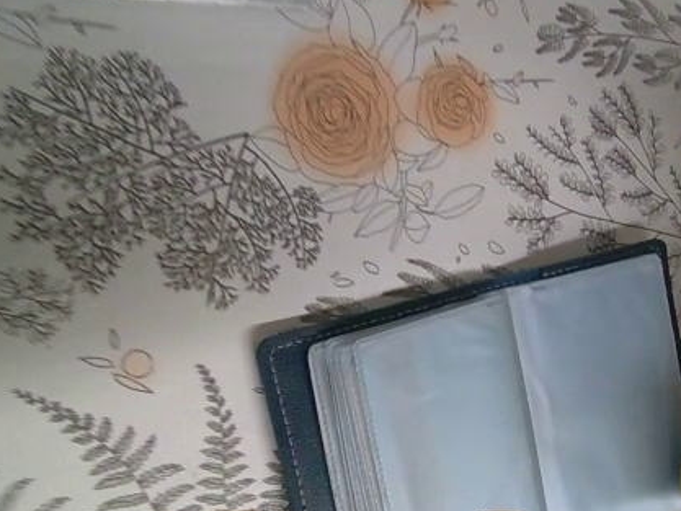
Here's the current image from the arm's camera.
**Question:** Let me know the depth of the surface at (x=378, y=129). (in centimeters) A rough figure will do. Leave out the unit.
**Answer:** 20

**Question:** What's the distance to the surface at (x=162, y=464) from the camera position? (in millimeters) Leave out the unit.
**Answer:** 163

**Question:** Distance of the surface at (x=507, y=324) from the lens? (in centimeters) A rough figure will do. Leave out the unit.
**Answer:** 20

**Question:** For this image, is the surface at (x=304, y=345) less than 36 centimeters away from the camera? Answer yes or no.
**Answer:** yes

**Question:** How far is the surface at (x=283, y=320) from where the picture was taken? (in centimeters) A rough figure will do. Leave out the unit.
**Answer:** 18

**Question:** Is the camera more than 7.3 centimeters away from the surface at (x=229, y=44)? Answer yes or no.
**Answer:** yes

